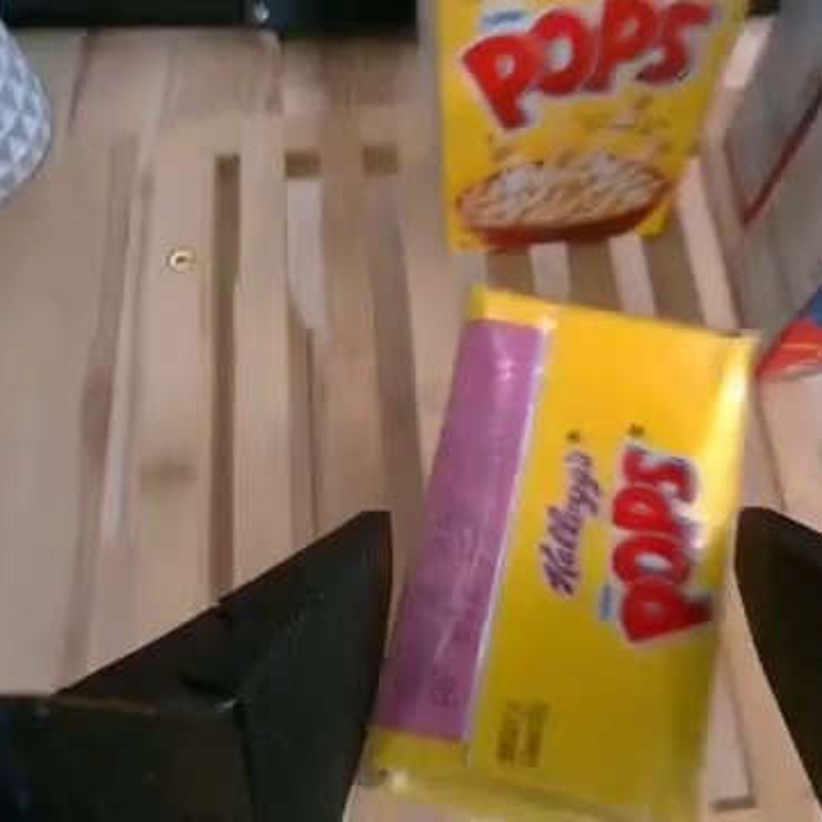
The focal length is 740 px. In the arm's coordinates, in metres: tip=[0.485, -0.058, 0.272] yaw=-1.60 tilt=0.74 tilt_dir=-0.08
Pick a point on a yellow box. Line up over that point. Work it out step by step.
Yellow box: at (578, 549)
Spot straight below the gripper: (572, 536)
Gap right in the image ~ -0.001 m
Gap up in the image ~ -0.004 m
Image right, in the arm's axes = (cos(yaw), sin(yaw)) = (cos(-1.60), sin(-1.60)) = (-0.029, -1.000)
Image up, in the arm's axes = (-sin(yaw), cos(yaw)) = (1.000, -0.029)
Move = gap right * image right + gap up * image up = -0.001 * (-0.029, -1.000) + (-0.004) * (1.000, -0.029) = (-0.004, 0.001) m
Goal = tip + move = (0.485, -0.058) + (-0.004, 0.001) = (0.481, -0.057) m
Length of the move = sqrt((-0.004)**2 + 0.001**2) = 0.004 m
Already lined up (within 0.02 m)? 0.004 < 0.02, so yes
